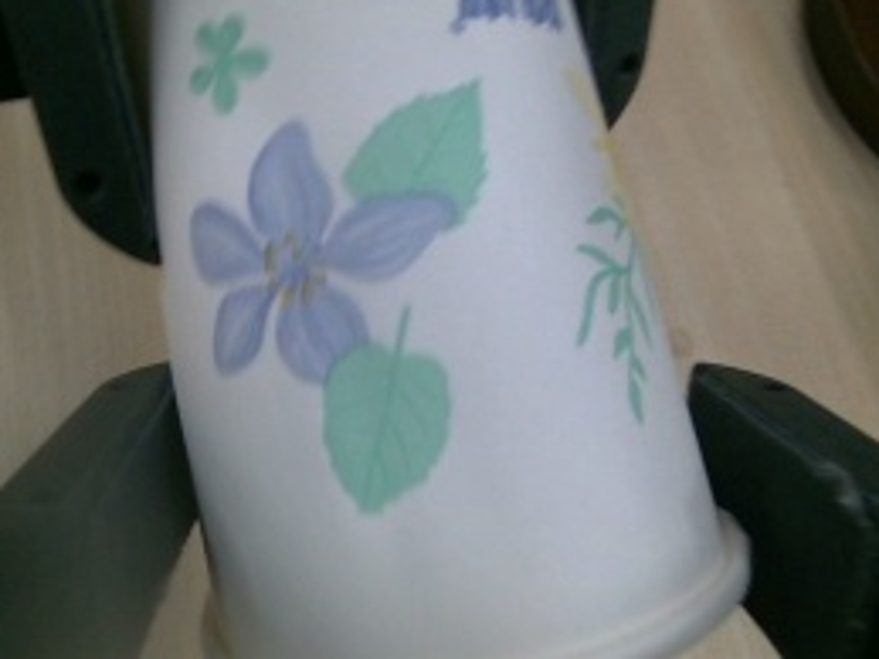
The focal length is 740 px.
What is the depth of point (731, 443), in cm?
7.7
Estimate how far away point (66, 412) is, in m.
0.13
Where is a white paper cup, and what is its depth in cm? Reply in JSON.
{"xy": [476, 551], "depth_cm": 5.5}
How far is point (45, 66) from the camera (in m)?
0.07
